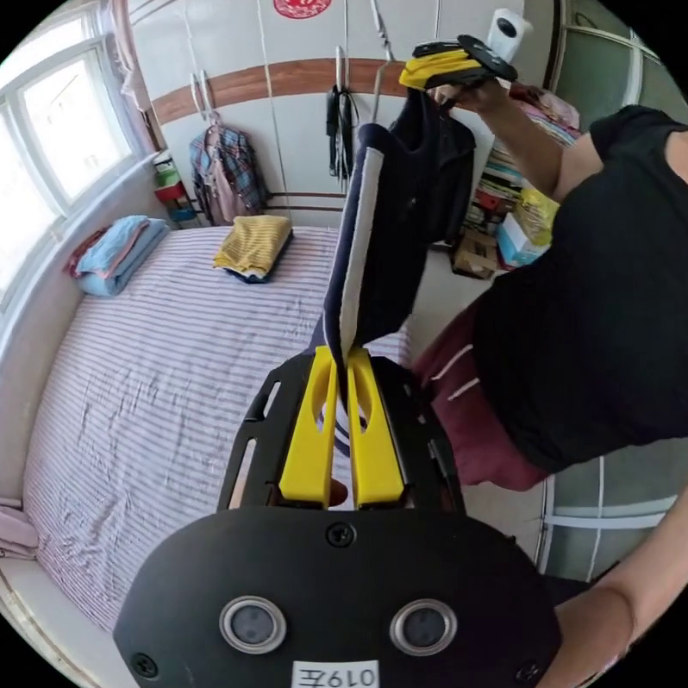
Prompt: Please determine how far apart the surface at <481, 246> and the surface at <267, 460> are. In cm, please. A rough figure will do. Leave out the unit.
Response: 203

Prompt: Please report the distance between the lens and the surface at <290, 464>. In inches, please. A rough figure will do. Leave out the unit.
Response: 3

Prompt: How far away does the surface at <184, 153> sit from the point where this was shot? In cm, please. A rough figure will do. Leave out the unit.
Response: 120

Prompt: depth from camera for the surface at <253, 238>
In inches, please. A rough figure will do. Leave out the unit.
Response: 38

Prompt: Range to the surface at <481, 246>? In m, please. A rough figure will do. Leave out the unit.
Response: 1.60

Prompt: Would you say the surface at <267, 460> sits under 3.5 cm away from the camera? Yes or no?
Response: No.

